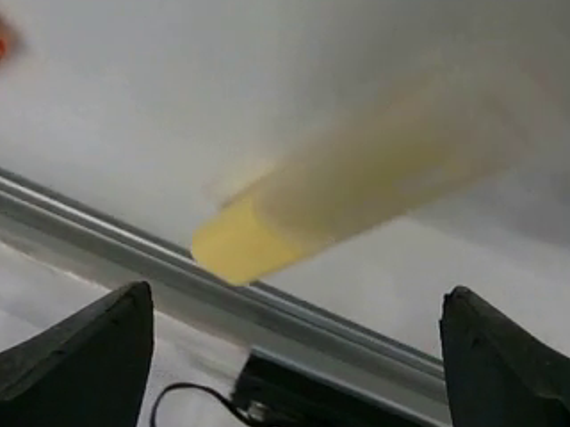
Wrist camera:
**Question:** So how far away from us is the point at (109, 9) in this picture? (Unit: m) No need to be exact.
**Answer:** 0.15

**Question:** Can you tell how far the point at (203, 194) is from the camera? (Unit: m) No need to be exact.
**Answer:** 0.21

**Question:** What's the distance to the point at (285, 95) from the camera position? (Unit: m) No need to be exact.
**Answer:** 0.16

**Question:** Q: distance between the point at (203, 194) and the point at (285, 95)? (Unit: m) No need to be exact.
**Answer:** 0.06

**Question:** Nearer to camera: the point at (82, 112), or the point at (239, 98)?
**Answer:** point at (239, 98)

